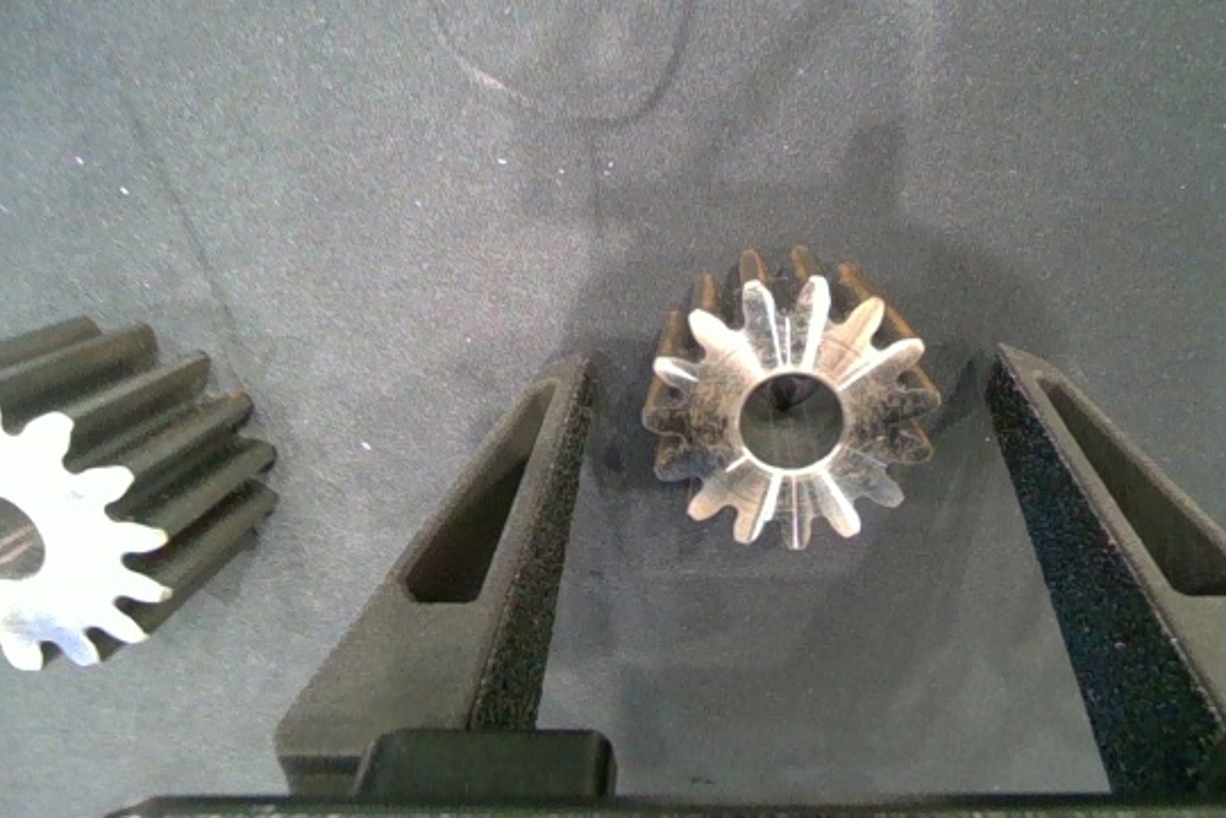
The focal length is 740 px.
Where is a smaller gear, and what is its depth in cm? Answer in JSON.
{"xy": [784, 401], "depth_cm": 11.8}
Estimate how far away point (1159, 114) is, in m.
0.112
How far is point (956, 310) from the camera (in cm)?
12.4
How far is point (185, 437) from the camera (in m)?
0.116
